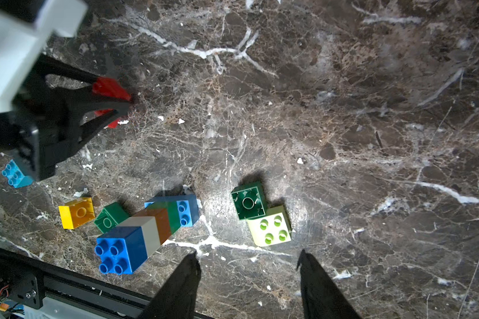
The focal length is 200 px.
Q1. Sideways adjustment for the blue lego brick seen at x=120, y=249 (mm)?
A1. left by 108 millimeters

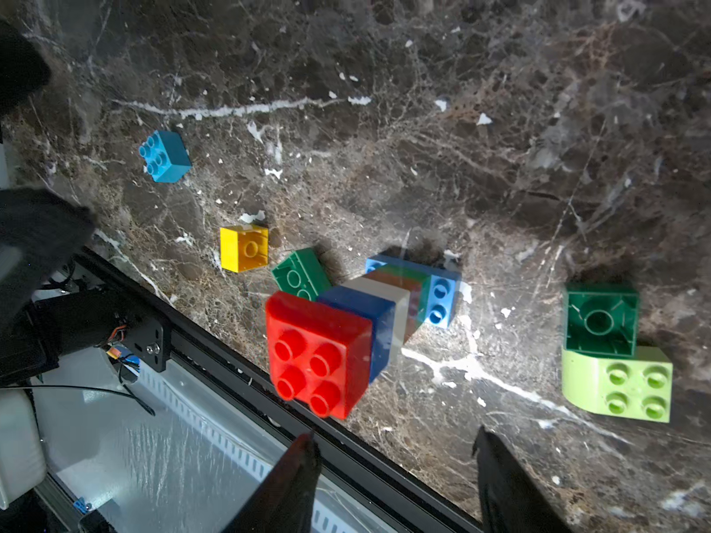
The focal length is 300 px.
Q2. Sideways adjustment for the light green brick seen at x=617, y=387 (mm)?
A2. right by 120 millimeters

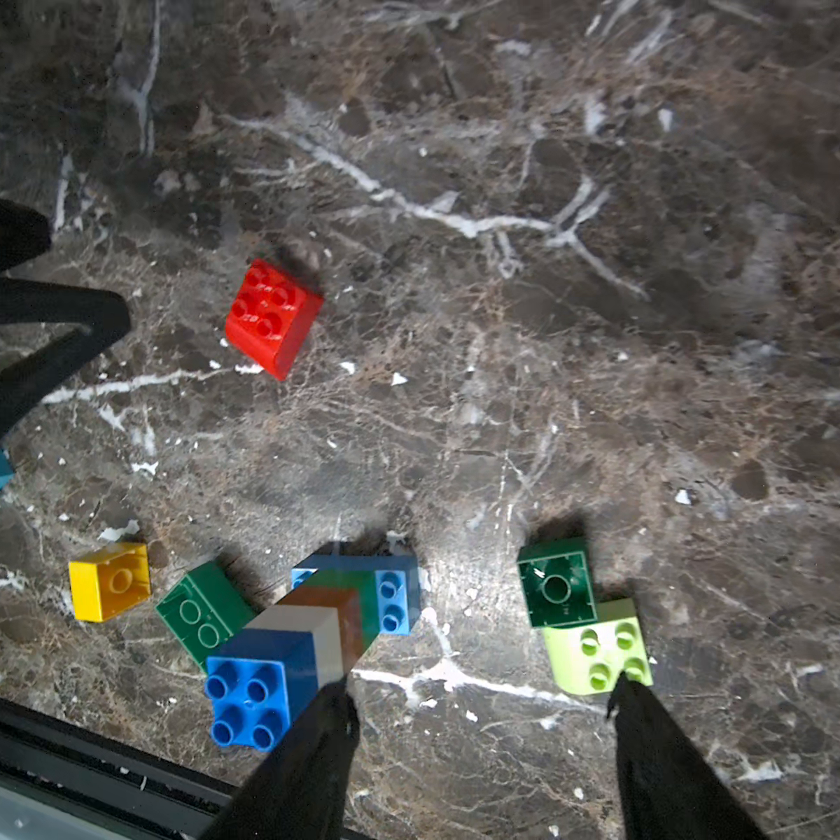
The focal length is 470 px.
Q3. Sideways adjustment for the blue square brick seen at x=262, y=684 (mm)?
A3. left by 75 millimeters

